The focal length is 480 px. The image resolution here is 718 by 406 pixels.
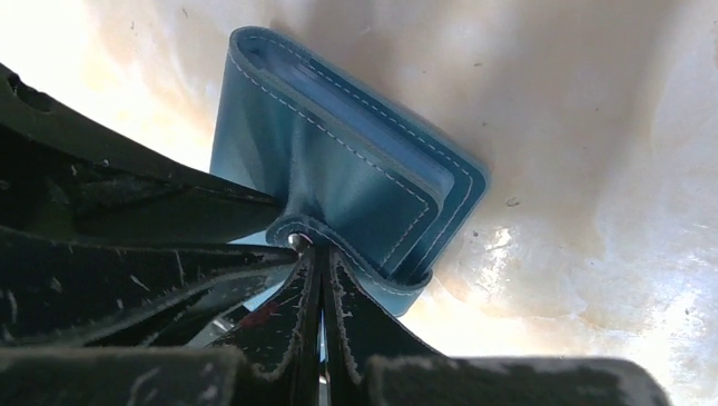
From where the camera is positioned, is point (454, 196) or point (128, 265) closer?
point (128, 265)

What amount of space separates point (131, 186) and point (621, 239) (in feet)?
0.379

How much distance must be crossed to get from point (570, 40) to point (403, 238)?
0.061 meters

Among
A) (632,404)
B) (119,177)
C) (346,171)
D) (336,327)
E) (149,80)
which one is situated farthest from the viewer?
(149,80)

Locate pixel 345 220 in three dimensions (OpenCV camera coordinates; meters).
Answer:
(-0.004, 0.005, 0.138)

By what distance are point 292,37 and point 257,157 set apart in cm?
3.7

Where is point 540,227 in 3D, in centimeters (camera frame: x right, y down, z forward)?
(4.6, 0.6, 12.4)

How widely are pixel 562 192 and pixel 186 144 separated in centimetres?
13.8

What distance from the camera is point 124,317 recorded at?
8.1 centimetres

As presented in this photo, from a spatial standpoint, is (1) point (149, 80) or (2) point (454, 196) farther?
(1) point (149, 80)

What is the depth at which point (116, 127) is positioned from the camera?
210 millimetres

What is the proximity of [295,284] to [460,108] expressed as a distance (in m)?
0.058

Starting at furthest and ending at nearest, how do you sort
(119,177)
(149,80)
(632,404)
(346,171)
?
(149,80) → (346,171) → (119,177) → (632,404)

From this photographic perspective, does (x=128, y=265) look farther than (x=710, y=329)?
No

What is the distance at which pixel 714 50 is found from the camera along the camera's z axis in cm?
8.7

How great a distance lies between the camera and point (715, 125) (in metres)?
0.093

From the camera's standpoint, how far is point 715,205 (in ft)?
0.329

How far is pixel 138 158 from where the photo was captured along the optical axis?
0.110 m

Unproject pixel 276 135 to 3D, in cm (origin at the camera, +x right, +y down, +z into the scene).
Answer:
(-2.3, -1.9, 13.5)

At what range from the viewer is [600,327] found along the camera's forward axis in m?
0.131

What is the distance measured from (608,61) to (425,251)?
2.58 inches

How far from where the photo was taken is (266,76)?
12.6 centimetres

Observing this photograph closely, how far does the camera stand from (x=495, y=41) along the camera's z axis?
10.5 cm
